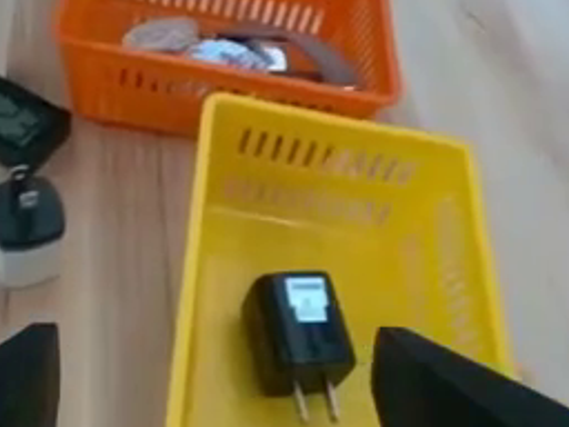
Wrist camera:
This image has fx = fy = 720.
Guess how far point [525, 56] is from the lens.
A. 0.272 m
B. 0.159 m
C. 0.467 m
Answer: C
Guess how far point [78, 23] is from the lens.
A. 0.553 m
B. 0.325 m
Answer: B
Guess how far point [152, 336] is from the lens.
A. 0.285 m
B. 0.133 m
Answer: A
Guess how far point [361, 272] is from the lens.
A. 0.332 m
B. 0.562 m
C. 0.949 m
Answer: A
Guess how far point [241, 76] is from the lens.
A. 0.201 m
B. 0.305 m
Answer: B
